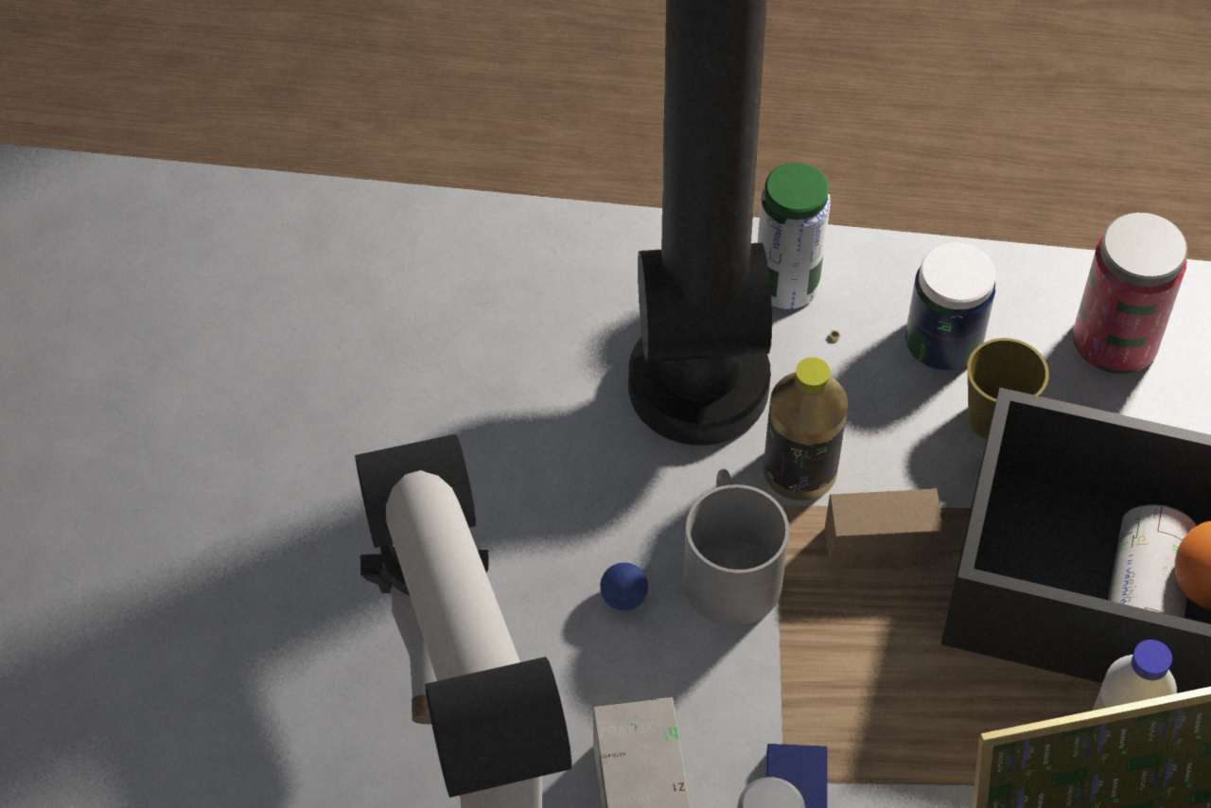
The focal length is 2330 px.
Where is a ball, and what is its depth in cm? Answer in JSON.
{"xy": [623, 586], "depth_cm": 204.5}
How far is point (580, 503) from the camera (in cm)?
213.9
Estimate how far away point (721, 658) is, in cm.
205.0
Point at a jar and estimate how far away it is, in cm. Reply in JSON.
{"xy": [950, 306], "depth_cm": 213.7}
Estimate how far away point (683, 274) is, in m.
2.02
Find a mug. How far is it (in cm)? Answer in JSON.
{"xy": [734, 543], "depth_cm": 211.1}
